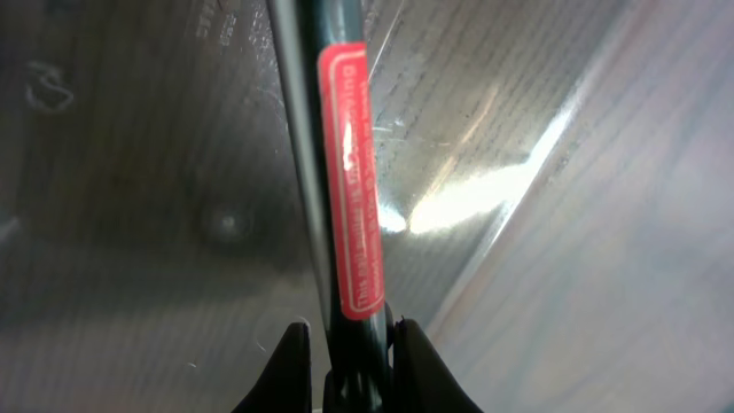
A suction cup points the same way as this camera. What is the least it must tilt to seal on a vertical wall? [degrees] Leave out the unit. 61
